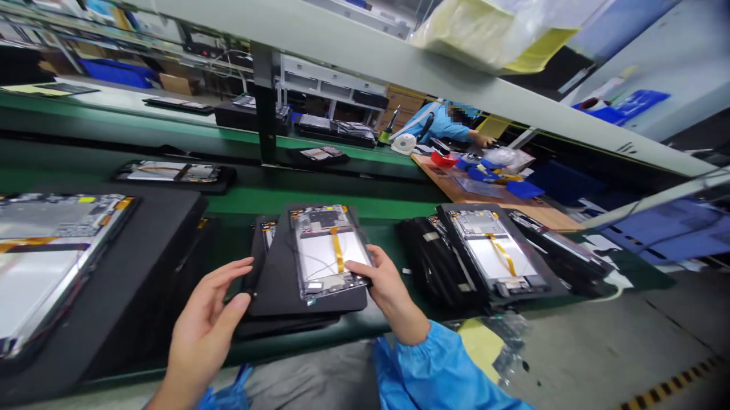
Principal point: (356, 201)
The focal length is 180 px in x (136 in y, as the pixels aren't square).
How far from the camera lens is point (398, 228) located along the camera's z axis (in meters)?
0.54

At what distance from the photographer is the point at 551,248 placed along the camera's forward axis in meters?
0.39

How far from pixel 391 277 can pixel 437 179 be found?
2.624 feet

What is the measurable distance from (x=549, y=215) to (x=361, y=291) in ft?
3.62

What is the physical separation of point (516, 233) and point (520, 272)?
0.11 m

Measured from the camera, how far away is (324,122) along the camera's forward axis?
104.1cm

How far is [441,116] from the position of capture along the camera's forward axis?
1.29 m

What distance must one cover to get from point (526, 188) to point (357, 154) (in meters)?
0.96

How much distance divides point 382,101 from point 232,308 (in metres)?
3.21

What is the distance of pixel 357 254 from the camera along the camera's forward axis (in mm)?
303

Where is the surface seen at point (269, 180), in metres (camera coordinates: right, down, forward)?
(-0.304, -0.096, 0.619)

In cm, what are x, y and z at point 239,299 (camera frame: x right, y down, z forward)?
(-11.5, 12.8, 17.4)

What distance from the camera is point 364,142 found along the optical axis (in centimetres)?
105.2

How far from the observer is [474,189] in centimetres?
87.1

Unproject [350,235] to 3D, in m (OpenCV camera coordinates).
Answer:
(-0.012, 0.084, 0.327)

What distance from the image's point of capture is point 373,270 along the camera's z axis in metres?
0.27

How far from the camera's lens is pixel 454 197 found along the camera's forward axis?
0.78 metres
